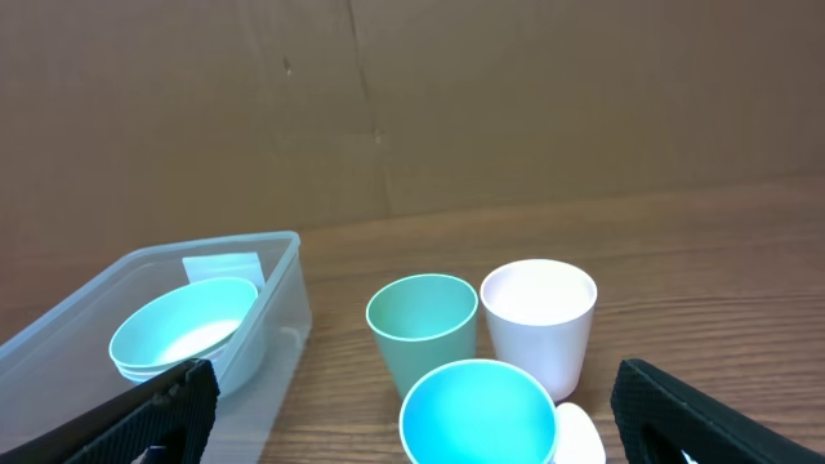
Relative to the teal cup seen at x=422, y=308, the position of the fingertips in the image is lower.
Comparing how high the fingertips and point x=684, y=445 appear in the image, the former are higher.
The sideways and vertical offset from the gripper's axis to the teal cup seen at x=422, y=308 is 0.9 cm to the right and 12.3 cm down.
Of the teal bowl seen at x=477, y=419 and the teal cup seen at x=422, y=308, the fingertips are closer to the teal bowl.
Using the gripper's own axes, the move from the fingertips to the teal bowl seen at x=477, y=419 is 3.9 cm to the right, 12.9 cm down and 10.3 cm forward.
